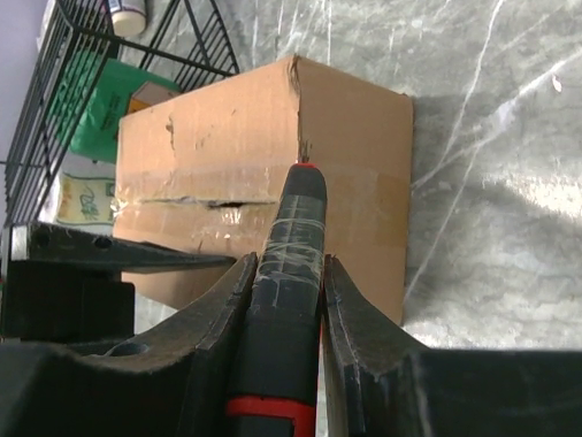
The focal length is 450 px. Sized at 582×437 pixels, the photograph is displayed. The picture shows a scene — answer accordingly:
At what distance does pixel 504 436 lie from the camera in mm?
36

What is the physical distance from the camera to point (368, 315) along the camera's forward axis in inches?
3.99

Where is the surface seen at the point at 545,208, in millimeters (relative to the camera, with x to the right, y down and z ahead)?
(138, -5, 240)

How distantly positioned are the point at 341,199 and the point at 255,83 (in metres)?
0.09

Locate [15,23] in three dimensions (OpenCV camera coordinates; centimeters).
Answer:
(-45.5, -32.2, 74.9)

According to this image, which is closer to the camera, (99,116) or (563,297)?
(563,297)

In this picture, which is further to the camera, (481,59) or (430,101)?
(430,101)

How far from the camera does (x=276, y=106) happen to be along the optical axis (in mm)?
259

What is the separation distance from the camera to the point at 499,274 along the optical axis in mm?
257

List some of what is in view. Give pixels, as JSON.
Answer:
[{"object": "red band", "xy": [272, 407]}]

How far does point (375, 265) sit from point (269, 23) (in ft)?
0.91

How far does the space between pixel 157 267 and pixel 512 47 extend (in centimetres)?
25.2

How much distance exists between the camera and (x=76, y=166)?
0.61 metres

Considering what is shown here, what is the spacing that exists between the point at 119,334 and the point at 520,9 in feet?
1.03

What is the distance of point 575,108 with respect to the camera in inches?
9.05

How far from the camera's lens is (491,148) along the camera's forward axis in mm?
264

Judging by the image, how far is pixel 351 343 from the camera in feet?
0.28

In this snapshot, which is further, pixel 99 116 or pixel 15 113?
pixel 15 113
